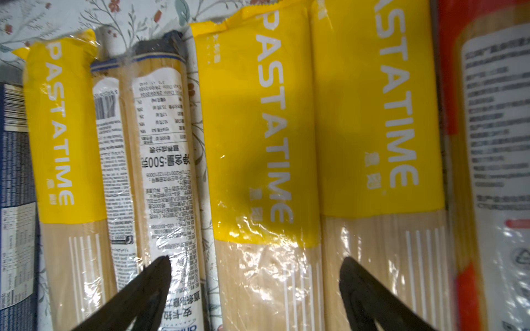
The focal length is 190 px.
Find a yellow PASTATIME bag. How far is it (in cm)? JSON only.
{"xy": [252, 51], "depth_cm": 12.5}
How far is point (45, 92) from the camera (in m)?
0.162
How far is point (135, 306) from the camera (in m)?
0.066
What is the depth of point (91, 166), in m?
0.163
